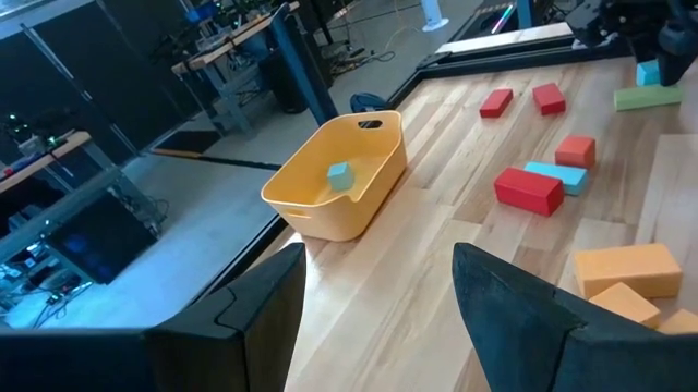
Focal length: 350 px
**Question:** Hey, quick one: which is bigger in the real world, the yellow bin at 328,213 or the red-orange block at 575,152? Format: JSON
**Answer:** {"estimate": "yellow bin"}

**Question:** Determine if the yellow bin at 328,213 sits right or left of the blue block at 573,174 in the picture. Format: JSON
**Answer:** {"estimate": "left"}

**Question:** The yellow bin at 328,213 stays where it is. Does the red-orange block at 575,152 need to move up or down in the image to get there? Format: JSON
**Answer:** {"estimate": "down"}

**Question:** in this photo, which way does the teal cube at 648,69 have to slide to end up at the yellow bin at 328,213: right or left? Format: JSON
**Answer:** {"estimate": "left"}

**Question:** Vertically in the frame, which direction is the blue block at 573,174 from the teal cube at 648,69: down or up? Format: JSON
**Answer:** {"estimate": "down"}

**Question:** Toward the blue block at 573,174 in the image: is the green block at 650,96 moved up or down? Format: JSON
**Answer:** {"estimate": "down"}

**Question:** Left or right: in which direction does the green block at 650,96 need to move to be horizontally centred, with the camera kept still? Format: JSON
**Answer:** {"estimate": "left"}

